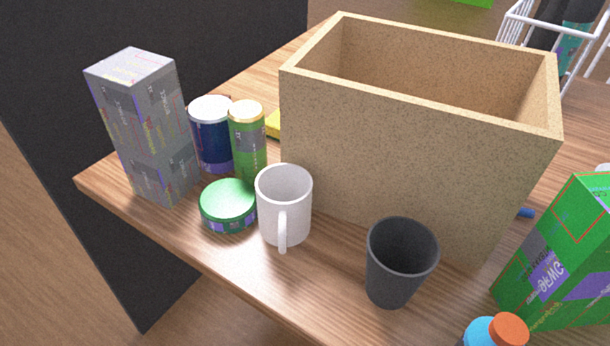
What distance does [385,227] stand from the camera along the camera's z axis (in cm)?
44.3

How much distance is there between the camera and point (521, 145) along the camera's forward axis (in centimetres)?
37.0

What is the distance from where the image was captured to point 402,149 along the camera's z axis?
43.3 centimetres

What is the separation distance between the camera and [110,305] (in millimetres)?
1225

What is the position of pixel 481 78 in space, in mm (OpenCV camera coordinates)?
(250, -134, 529)

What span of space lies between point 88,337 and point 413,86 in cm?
119.4

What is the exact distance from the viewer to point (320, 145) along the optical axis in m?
0.482

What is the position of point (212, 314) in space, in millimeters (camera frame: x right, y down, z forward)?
(-300, 458, 1214)

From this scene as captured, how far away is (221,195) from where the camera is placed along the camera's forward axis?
538 mm

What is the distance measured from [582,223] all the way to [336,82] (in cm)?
26.9

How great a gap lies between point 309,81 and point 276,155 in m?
0.248

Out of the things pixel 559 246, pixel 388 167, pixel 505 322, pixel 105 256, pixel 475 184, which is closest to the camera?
pixel 505 322

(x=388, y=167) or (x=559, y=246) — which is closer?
(x=559, y=246)

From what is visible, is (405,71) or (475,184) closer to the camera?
(475,184)

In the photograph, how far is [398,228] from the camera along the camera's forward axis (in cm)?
44.7

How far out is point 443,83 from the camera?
55.7 centimetres

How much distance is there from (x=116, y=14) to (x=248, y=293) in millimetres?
558
